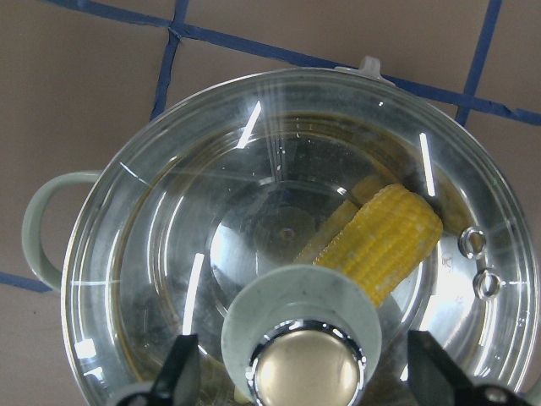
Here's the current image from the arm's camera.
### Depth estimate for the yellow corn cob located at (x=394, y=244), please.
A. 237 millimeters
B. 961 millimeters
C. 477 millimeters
A

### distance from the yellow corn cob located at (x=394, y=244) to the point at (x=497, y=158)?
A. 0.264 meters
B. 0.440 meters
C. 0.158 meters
C

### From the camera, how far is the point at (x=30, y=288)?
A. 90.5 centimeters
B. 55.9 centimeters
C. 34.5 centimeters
C

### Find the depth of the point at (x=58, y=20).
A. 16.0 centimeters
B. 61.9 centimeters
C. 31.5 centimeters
C

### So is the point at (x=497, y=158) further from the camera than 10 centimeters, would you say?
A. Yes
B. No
A

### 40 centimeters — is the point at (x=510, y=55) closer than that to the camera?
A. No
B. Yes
B

